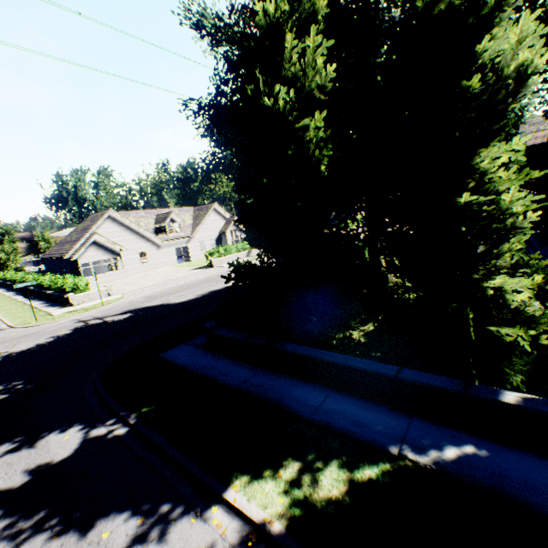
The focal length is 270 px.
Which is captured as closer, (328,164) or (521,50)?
(521,50)

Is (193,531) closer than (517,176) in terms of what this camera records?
Yes

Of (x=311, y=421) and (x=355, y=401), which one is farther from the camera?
(x=355, y=401)

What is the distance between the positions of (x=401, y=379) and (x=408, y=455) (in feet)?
4.74

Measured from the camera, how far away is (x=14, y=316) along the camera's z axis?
19.2 m

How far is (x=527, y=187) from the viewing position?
7.62 meters

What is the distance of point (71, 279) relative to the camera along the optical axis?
20781 millimetres

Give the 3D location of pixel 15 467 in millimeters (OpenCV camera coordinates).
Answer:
(-5407, 4062, 5738)

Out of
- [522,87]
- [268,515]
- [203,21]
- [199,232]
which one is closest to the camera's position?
[268,515]

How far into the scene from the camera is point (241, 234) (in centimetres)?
4528

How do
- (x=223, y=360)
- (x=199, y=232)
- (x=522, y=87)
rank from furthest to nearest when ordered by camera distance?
(x=199, y=232), (x=223, y=360), (x=522, y=87)

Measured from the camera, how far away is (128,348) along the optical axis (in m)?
11.1

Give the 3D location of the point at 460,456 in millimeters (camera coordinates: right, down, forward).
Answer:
(3069, 3013, 4516)

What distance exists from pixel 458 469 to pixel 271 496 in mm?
2966

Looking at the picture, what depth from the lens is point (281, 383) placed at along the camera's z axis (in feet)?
23.6

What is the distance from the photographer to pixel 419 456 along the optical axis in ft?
15.1

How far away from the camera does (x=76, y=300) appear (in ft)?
65.5

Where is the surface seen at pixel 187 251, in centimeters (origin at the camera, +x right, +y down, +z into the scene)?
(-1185, -312, 3772)

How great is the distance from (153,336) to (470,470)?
11176mm

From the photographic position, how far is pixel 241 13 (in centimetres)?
1002

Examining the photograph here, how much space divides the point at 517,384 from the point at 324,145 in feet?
21.6

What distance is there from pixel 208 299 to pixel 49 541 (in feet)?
42.7

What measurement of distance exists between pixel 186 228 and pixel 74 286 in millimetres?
20645
